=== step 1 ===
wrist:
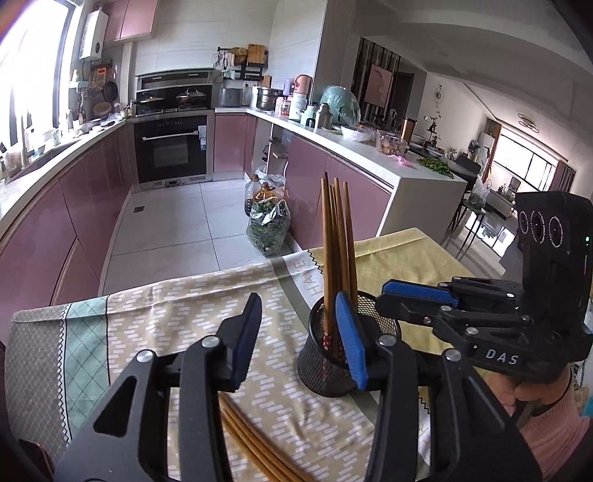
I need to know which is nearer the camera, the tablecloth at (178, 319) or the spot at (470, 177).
tablecloth at (178, 319)
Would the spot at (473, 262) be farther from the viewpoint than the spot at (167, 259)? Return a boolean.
true
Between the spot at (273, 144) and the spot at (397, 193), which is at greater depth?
spot at (273, 144)
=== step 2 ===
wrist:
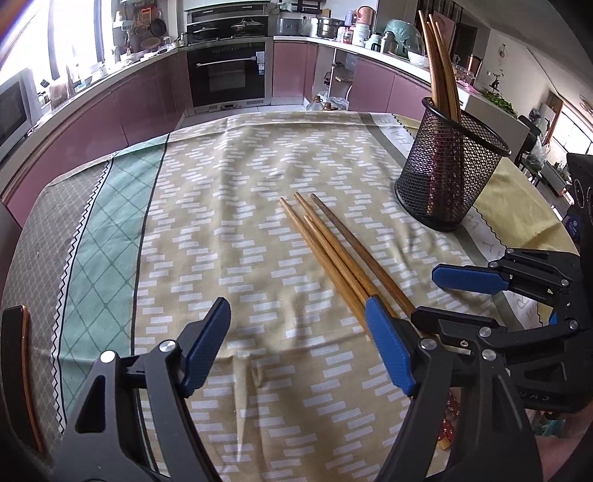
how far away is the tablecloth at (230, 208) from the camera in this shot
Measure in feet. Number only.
0.6
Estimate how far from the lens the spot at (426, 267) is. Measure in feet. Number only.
0.5
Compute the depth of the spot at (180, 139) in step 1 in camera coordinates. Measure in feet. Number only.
6.1
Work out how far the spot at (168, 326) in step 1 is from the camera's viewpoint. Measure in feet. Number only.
0.8
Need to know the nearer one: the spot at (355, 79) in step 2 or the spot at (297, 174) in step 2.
spot at (297, 174) in step 2
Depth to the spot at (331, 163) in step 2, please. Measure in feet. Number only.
0.7
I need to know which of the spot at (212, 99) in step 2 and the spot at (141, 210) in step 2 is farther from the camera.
spot at (212, 99) in step 2
